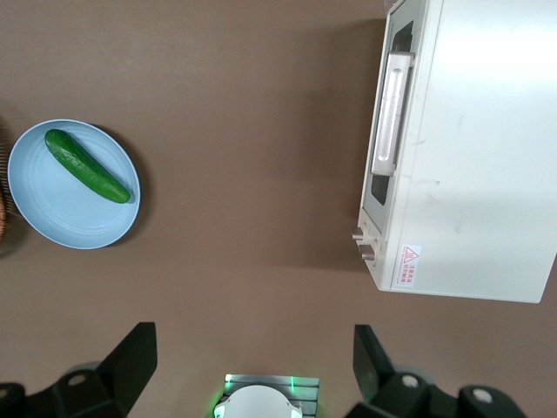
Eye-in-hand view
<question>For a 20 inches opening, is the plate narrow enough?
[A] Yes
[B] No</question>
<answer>A</answer>
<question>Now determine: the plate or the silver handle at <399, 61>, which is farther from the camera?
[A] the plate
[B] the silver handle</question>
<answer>A</answer>
